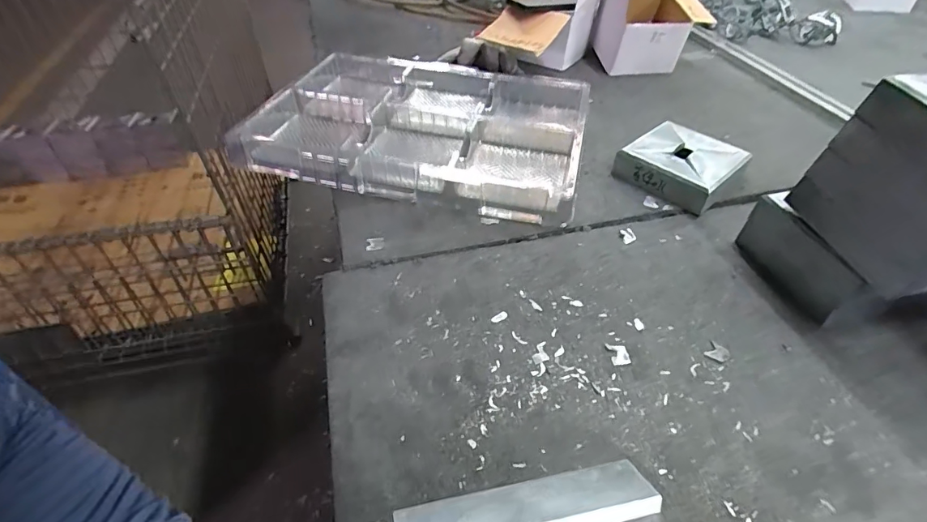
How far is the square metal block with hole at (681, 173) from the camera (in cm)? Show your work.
Edge pixels: (633, 141), (732, 187)
Actual span ≈ 14.8 cm
Span in the image = √((732 − 633)² + (187 − 141)²) = 109 px
Focal length ≈ 460 px
Distance = focal length × actual span ÷ span in the image = 460 × 14.8 ÷ 109 = 62.5 cm
